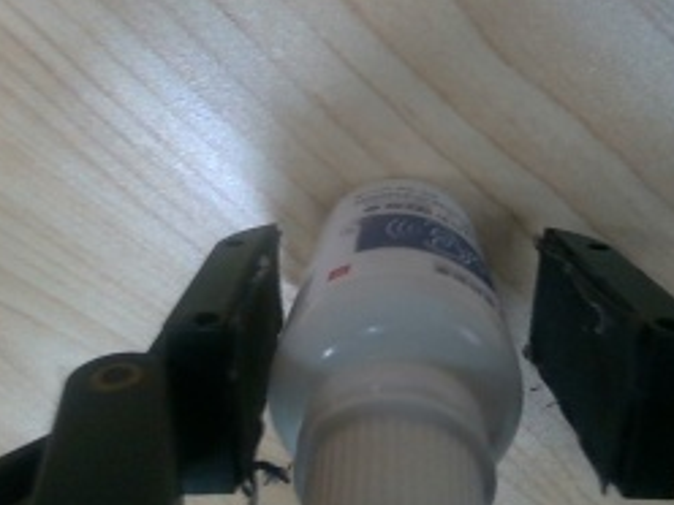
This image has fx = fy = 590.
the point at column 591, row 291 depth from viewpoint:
7.7 cm
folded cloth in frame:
nope
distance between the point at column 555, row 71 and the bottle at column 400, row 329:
6.0 cm
